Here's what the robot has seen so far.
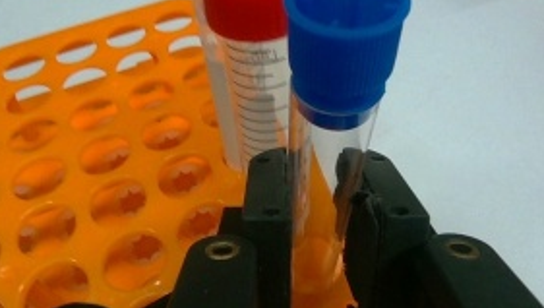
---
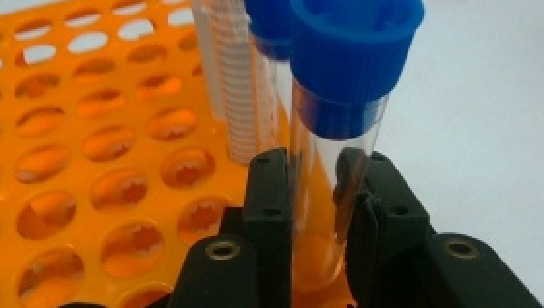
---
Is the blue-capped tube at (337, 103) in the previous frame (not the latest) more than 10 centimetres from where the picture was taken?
No.
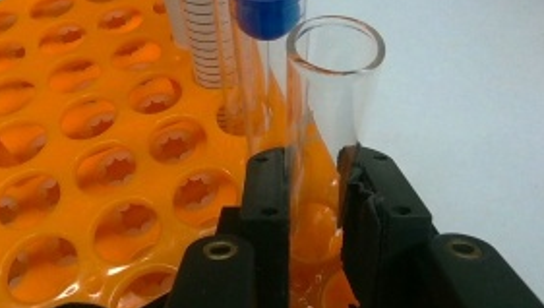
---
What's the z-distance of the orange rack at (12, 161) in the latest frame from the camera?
13.2 centimetres.
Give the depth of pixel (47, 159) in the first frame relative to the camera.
14.9 centimetres.
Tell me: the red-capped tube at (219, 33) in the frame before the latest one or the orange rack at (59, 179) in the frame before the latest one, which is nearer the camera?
The red-capped tube.
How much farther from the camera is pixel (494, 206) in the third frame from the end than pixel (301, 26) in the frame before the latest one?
13.3 centimetres.
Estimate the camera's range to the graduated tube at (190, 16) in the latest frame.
12.4 centimetres.
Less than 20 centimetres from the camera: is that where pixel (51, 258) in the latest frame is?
Yes.
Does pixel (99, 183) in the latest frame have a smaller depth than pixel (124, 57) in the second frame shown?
Yes.
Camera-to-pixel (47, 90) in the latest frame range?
14.5 centimetres.
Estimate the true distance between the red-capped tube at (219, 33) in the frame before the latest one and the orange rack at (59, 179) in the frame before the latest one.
7.6 centimetres.
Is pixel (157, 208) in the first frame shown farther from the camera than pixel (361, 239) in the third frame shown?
Yes.
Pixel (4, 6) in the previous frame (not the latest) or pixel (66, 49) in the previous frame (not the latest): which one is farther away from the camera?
Pixel (4, 6) in the previous frame (not the latest).
